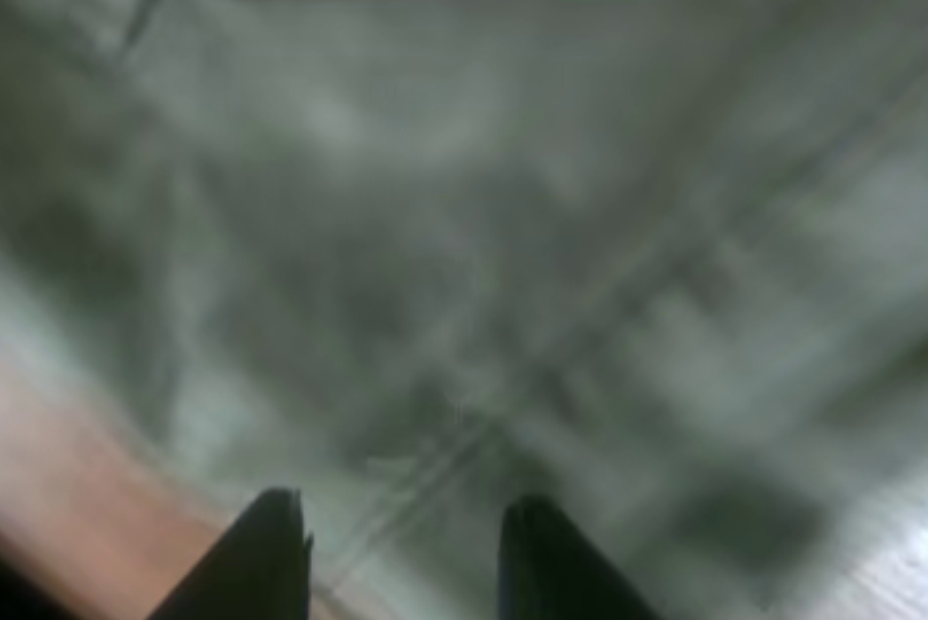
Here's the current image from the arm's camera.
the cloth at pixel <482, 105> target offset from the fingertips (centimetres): right 1.3, up 2.7, forward 7.0
